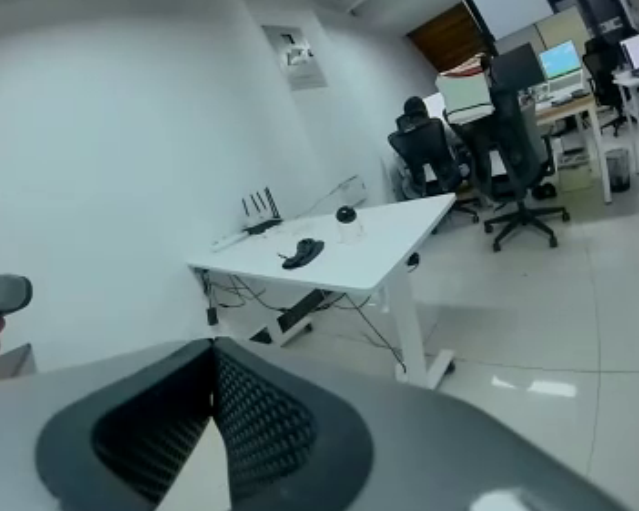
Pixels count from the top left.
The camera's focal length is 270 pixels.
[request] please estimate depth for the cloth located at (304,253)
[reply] 0.86 m
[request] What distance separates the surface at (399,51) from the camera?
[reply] 3.88 m
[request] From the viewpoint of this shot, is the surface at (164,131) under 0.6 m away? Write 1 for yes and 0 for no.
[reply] 0
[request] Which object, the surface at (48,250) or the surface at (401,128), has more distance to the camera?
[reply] The surface at (401,128)
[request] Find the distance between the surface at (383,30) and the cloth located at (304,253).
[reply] 4.44 m
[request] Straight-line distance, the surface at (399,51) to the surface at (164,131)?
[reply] 4.25 m
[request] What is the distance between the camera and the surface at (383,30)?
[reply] 3.55 m
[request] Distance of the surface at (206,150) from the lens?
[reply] 1.52 m
